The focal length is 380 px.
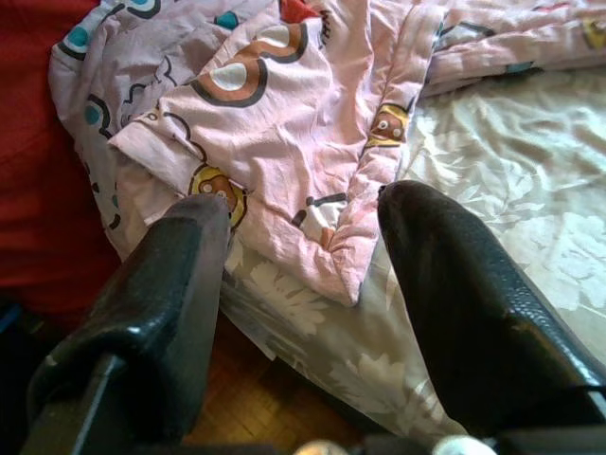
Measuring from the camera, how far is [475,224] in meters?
0.070

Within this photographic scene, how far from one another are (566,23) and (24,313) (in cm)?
99.1

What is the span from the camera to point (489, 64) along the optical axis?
0.475 m

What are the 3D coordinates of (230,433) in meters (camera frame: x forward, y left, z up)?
(0.704, 0.134, -0.396)

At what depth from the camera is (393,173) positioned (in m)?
0.421

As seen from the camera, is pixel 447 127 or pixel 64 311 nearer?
pixel 447 127

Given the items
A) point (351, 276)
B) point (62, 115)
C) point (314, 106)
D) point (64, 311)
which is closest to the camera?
point (351, 276)

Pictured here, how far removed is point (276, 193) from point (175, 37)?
0.921ft

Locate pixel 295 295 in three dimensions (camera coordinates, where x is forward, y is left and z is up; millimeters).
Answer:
(386, 6, -74)

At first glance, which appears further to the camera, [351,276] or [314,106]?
[314,106]

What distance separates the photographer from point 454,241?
0.066 meters

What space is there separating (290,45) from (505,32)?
0.903ft

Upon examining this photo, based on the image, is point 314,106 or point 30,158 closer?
point 314,106

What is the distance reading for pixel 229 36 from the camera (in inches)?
19.02

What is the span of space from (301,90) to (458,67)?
0.670ft

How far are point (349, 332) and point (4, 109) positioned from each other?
0.515 m

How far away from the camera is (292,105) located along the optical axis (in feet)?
1.451

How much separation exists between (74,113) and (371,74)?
41.2cm

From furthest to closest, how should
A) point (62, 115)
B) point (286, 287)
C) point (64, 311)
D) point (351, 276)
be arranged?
point (64, 311), point (62, 115), point (286, 287), point (351, 276)

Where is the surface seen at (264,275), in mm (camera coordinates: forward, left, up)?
(407, 40, -57)

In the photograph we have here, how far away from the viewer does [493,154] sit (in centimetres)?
43.3

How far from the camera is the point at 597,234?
366 millimetres

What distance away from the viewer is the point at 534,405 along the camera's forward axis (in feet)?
0.203
